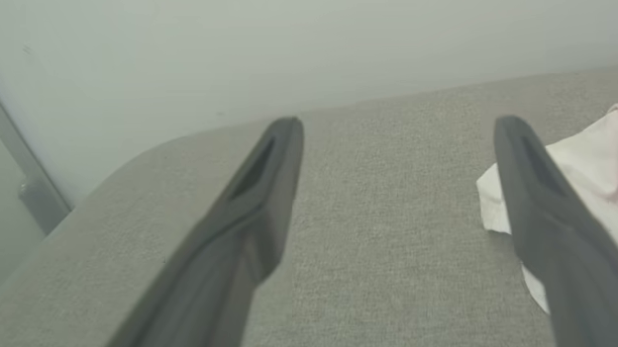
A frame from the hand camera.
Q: Pixel (481, 102) or pixel (39, 170), farther from camera?
A: pixel (39, 170)
Q: Is distance camera to pixel (203, 167) smaller than 68 centimeters?
A: Yep
Q: How far is pixel (257, 95) away from pixel (314, 181), in cm? Just the number.
A: 35.1
Q: Could you work out the distance between pixel (60, 94) and pixel (203, 167), in cm? Just the number.
A: 43.4
Q: what depth is pixel (171, 38) at
Answer in cm. Just the number.
A: 67.2
Q: Is pixel (60, 94) less than 40 centimeters away from where the picture was taken?
A: Nope
Q: What's the spatial distance between pixel (39, 170) and pixel (171, 38), in cm? Just the number.
A: 36.4
Q: How far is pixel (257, 95) from me, looking through this camera, in cm? Just the number.
A: 69.2
